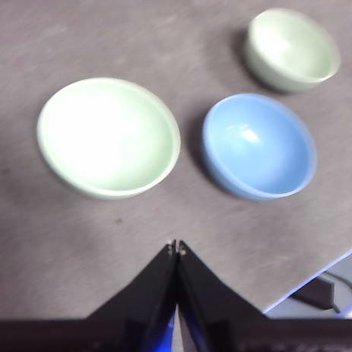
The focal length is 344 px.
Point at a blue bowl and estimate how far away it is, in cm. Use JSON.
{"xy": [259, 145], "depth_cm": 45.2}
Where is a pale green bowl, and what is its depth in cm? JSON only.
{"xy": [109, 136], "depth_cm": 39.6}
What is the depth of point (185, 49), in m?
0.509
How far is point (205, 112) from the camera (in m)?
0.469
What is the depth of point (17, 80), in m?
0.406
